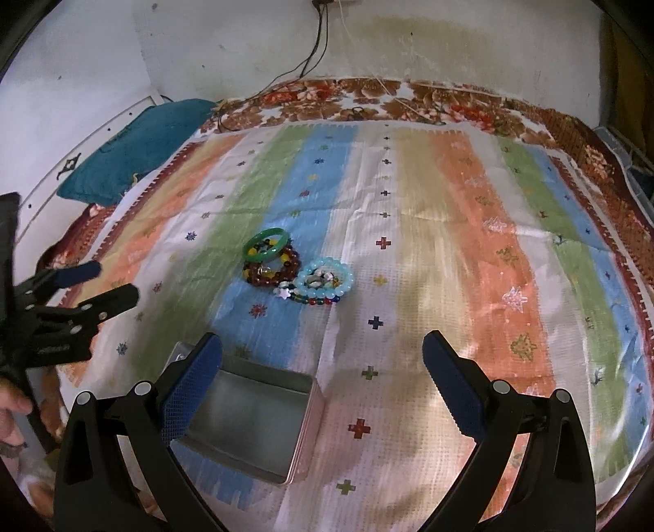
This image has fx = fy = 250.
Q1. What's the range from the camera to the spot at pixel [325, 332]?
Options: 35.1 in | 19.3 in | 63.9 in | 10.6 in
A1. 10.6 in

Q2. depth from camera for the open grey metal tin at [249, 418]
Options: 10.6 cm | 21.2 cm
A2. 21.2 cm

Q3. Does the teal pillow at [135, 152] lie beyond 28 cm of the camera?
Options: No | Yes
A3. Yes

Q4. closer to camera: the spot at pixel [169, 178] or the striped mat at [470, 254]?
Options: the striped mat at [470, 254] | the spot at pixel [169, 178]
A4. the striped mat at [470, 254]

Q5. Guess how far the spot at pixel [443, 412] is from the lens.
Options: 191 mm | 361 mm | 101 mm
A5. 191 mm

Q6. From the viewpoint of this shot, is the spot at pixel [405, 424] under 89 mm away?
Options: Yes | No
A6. No

